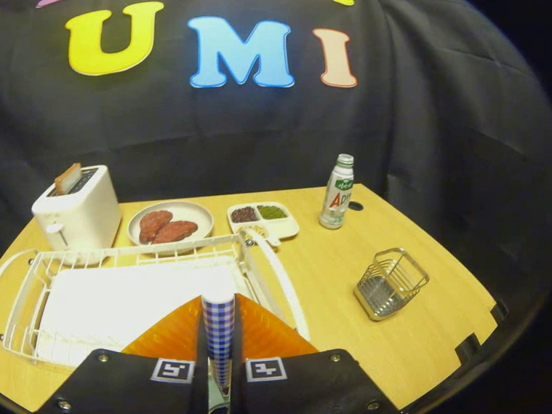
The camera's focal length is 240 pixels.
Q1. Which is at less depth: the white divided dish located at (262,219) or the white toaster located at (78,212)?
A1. The white toaster, it seems.

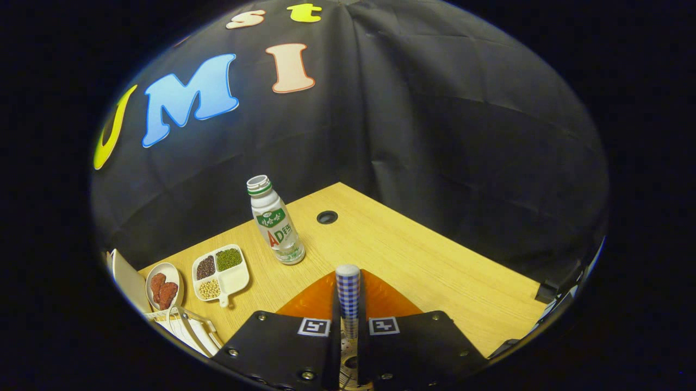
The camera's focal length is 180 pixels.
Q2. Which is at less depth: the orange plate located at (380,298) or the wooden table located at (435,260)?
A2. The orange plate, it seems.

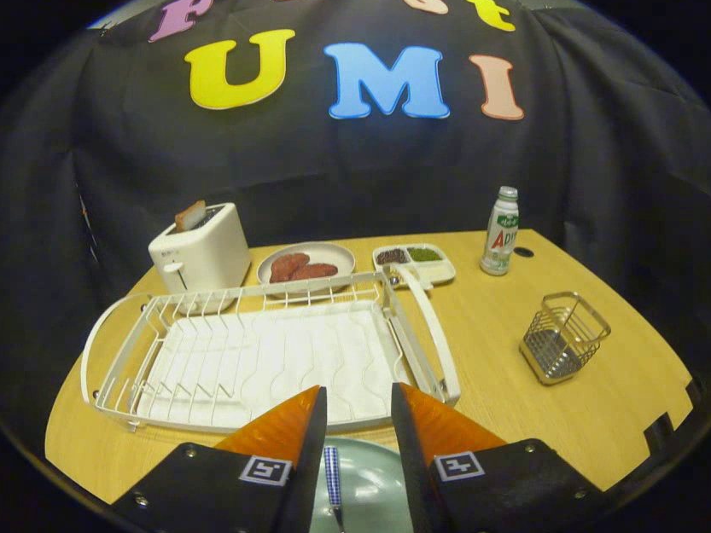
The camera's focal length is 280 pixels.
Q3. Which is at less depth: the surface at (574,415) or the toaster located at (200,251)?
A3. The surface at (574,415), it seems.

